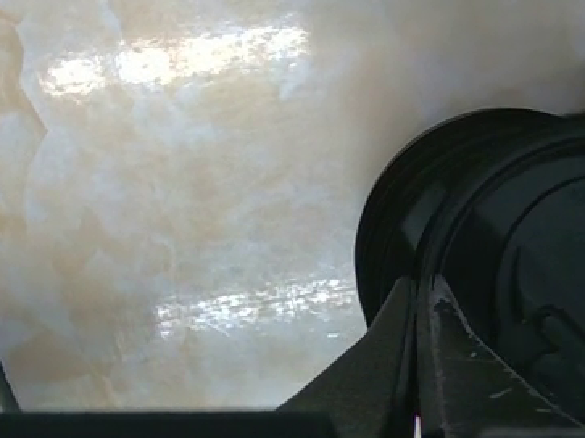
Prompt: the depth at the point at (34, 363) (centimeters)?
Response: Its depth is about 26.7 cm.

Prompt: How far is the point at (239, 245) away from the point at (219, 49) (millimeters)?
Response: Approximately 65 mm.

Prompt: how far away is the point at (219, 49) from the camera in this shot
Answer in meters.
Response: 0.217 m or so.

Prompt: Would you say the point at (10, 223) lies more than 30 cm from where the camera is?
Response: no

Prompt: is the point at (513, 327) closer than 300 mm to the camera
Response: yes

